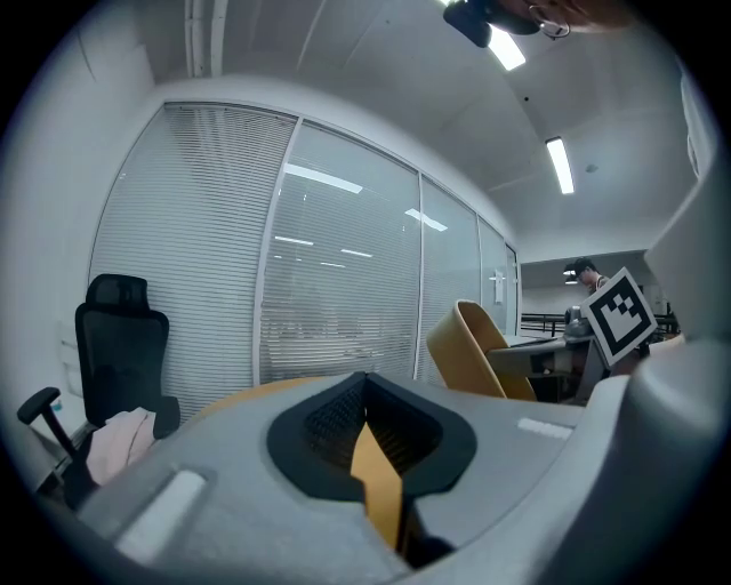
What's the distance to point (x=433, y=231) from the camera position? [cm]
~145.8 cm.
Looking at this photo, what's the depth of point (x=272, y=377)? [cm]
~79.4 cm.
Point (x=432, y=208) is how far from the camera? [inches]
~58.2 in.
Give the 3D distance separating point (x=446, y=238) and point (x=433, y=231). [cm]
~19.5 cm.
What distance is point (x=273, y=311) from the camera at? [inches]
~32.3 in.
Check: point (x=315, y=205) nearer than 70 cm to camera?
No.
